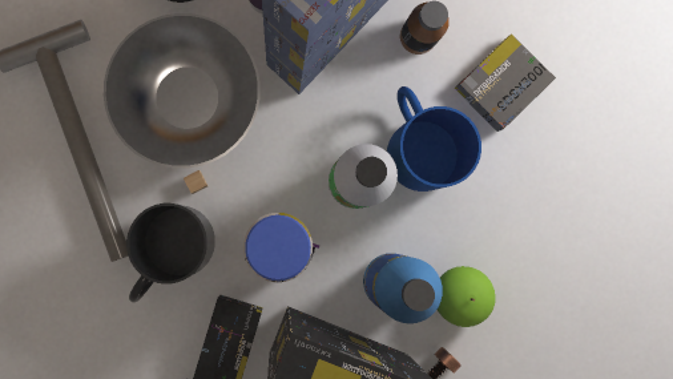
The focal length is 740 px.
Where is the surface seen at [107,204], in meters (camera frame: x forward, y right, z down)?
(0.846, -0.268, 0.017)

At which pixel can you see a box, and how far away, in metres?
(504,83), 0.886 metres

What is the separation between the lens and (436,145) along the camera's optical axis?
35.36 inches

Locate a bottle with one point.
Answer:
(403, 287)

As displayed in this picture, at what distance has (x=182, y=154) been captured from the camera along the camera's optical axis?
0.851 m

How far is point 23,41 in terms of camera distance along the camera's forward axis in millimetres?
848

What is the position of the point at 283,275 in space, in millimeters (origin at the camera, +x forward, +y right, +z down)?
(732, -52, 85)

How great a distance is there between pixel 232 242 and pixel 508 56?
0.394 meters

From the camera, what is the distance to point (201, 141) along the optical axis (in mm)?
868

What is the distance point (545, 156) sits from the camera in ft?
2.992

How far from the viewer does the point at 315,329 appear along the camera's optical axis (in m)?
0.764

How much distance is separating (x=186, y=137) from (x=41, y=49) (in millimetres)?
199

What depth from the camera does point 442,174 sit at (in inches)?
35.31

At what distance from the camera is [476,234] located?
901 millimetres
